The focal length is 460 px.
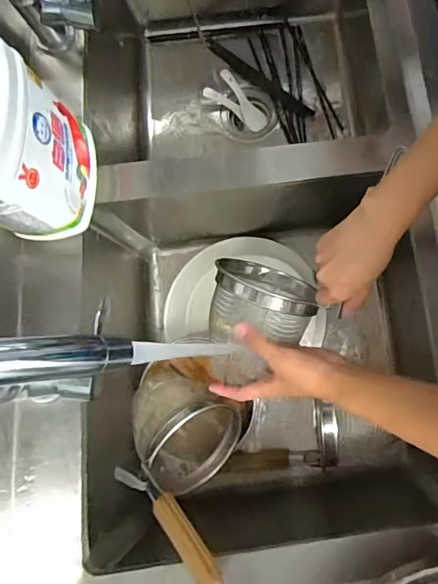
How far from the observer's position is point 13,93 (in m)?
0.438

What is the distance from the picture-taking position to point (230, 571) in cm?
50.1

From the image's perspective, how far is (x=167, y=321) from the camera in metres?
0.767

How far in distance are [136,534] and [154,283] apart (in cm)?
35.5

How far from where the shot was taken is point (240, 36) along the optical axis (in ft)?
2.795

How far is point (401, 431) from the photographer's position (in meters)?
0.395

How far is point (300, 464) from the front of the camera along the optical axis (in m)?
0.730

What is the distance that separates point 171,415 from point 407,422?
317 mm

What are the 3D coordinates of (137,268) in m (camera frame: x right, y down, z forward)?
(-0.119, -0.048, 0.802)

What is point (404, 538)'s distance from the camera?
47.8cm

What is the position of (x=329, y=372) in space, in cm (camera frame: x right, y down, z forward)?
(11.6, 7.6, 46.0)

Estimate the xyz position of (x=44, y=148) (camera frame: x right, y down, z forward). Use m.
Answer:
(-0.158, -0.143, 0.468)

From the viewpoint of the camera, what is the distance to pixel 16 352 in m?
0.255

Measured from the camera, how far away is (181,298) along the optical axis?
76.4 centimetres
